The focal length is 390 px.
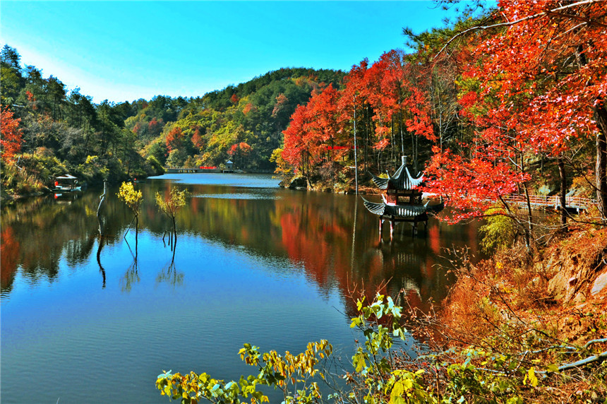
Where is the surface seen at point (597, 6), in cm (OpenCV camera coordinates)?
(350, -232, 464)

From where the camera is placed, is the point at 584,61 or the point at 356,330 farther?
the point at 356,330

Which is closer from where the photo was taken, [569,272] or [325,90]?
[569,272]

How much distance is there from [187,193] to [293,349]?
31694mm

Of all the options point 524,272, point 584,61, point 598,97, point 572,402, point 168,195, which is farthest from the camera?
point 168,195

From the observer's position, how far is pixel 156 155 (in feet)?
258

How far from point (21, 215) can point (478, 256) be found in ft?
77.6

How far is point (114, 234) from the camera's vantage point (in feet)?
59.2

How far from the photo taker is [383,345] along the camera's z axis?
2.84 metres

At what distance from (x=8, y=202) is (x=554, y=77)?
32220 mm

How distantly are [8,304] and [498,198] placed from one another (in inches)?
480

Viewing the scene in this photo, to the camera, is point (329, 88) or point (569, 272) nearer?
point (569, 272)

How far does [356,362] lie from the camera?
2883 mm

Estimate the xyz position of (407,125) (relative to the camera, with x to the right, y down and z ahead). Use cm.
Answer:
(856, -630, 3200)

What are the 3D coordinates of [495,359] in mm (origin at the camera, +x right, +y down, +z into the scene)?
(1498, 1228, 3043)

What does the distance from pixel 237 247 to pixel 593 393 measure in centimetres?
1394

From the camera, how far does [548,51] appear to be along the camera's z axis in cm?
603

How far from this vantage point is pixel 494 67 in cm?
574

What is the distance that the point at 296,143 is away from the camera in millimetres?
42031

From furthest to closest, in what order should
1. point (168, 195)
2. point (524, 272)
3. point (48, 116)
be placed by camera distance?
1. point (48, 116)
2. point (168, 195)
3. point (524, 272)

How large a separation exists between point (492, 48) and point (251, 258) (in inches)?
432

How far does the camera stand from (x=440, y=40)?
19.8 ft

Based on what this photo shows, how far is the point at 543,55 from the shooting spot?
5.64 metres
